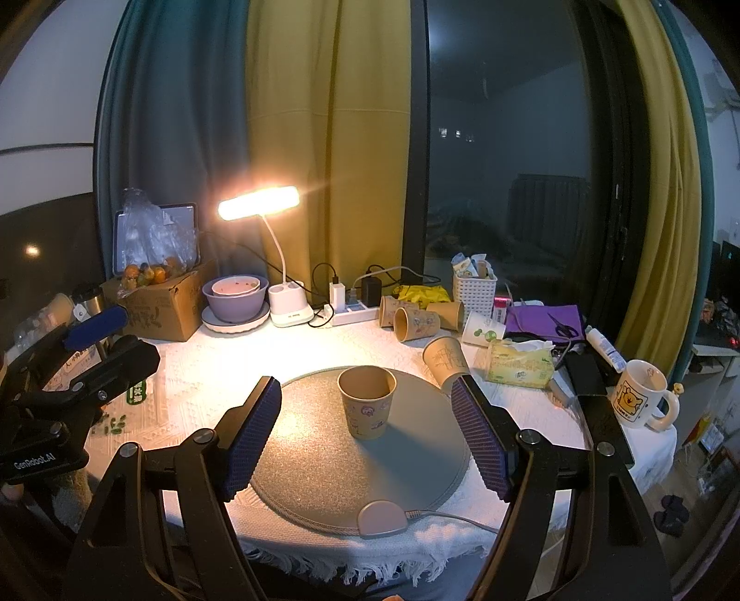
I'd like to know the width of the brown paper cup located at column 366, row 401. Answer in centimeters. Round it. 6
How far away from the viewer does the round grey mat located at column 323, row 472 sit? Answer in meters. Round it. 0.30
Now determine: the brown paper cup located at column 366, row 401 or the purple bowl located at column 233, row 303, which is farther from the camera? purple bowl
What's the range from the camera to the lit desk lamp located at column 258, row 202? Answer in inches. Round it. 19
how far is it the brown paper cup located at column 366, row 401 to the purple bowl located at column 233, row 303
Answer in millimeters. 413
